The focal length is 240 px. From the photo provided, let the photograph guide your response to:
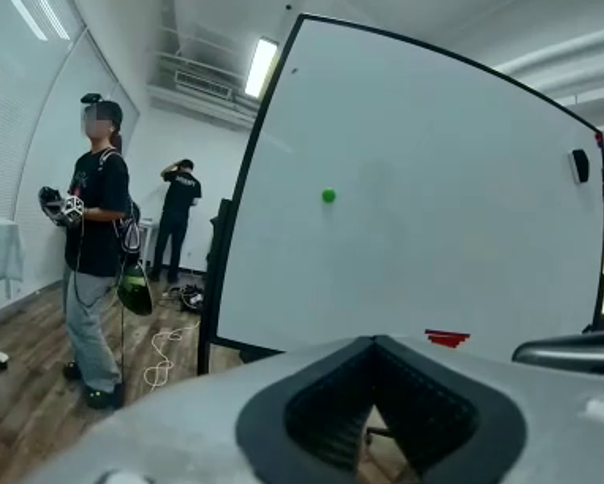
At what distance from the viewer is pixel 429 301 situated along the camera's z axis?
519mm

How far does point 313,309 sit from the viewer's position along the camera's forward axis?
547 millimetres

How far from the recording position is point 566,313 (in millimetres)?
469

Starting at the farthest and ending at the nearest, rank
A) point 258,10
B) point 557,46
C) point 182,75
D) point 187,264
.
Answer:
point 187,264, point 182,75, point 258,10, point 557,46

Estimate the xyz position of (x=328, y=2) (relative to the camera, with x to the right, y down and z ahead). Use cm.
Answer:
(10.0, -213.2, 153.6)

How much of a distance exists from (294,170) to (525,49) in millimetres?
1673

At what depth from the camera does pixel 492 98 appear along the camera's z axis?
1.575ft

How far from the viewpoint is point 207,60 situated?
9.512ft

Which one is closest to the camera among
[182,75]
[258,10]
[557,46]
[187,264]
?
[557,46]

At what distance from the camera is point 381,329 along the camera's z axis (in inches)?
20.97

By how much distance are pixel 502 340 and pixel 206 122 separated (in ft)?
14.741

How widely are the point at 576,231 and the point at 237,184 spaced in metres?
1.038

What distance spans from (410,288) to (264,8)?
2.898m

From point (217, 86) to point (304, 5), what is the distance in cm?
203.1

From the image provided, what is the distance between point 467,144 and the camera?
49.6 centimetres

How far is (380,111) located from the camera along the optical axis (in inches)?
20.42

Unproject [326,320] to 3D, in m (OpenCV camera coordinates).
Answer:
(0.052, 0.181, 0.545)

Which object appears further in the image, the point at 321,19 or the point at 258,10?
the point at 258,10

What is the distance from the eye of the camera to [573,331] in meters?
0.466

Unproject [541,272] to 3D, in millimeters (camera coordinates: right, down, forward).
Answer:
(683, 117, 480)

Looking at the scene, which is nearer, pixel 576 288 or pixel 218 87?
pixel 576 288

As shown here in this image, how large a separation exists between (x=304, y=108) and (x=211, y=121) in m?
3.942
